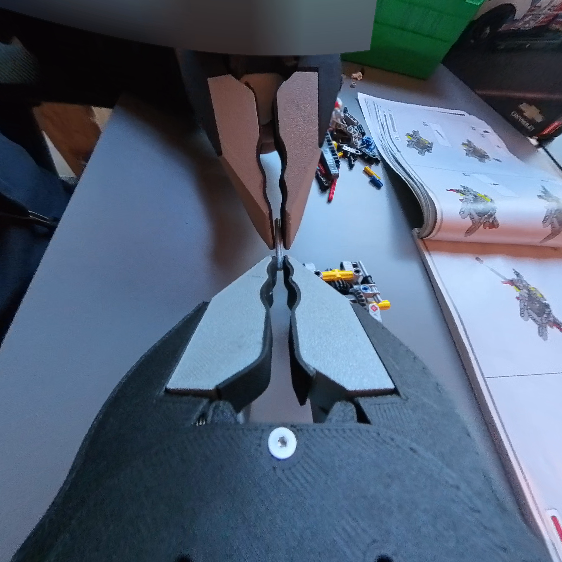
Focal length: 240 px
Query: Can you tell how far point (15, 265) is from the camera?
Result: 173 mm
Query: Is point (504, 13) in excess of 800 mm from the lens? Answer yes or no.
Result: no
Query: What is the true 3D distance from point (15, 265) to point (73, 129)?
Result: 946 mm
